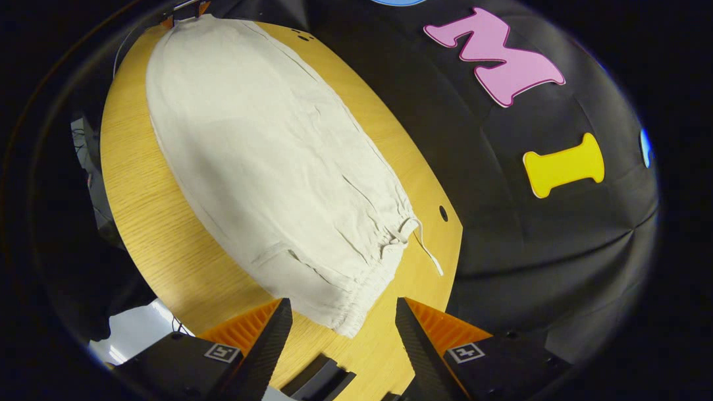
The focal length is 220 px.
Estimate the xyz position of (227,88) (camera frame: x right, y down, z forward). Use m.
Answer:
(-0.175, -0.181, 0.214)

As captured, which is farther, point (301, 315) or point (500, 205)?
point (500, 205)

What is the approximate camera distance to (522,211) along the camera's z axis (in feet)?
1.864

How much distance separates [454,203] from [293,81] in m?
0.670

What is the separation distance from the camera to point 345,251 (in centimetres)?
25.8

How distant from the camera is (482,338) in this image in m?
0.071

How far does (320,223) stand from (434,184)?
1.690 feet

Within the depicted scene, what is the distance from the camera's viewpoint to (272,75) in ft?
0.955

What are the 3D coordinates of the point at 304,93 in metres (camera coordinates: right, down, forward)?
(-0.094, -0.231, 0.344)

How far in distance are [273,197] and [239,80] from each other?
22.5 cm

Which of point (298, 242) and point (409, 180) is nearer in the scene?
point (298, 242)

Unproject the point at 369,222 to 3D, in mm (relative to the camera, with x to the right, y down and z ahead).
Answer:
(20, 38, 314)

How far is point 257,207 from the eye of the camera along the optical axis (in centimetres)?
19.8

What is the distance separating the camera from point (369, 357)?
0.212 metres

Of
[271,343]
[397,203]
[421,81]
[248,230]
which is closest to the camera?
[271,343]

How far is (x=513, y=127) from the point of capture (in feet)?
1.467

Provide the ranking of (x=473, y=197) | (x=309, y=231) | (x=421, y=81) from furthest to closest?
(x=473, y=197)
(x=421, y=81)
(x=309, y=231)

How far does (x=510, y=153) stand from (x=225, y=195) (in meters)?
0.690

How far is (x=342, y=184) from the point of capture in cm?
30.3

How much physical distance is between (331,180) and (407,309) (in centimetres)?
21.6

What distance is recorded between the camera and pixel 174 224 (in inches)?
5.34

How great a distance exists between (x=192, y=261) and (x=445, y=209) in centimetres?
67.4

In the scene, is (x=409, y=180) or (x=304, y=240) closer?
(x=304, y=240)
